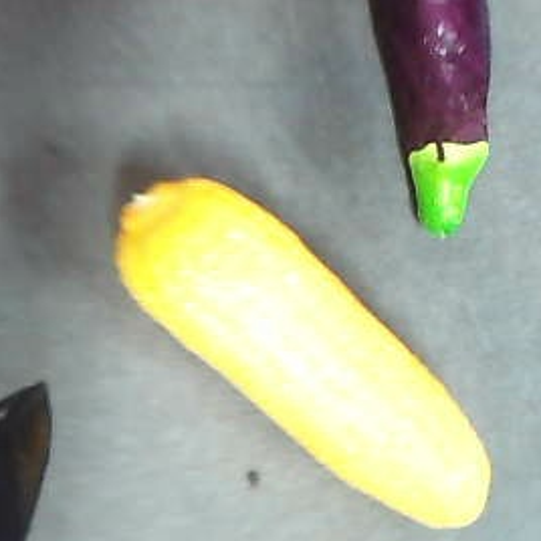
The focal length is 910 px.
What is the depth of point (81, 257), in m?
0.259
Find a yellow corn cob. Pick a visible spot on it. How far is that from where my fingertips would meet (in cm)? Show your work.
Where the fingertips would meet: pixel (362, 408), depth ≈ 13.3 cm
Yellow corn cob: pixel (214, 267), depth ≈ 23.2 cm
Ahead = object depth − fingertip depth = 23.2 − 13.3 = 9.9 cm
Right of the fingertips ≈ -3.7 cm
Down from the fingertips ≈ -1.6 cm
Straight-line distance = √(ahead² + right² + down²) = √(9.9² + (-3.7)² + (-1.6)²) = 10.7 cm
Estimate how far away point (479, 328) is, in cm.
30.9
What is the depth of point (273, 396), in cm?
24.2
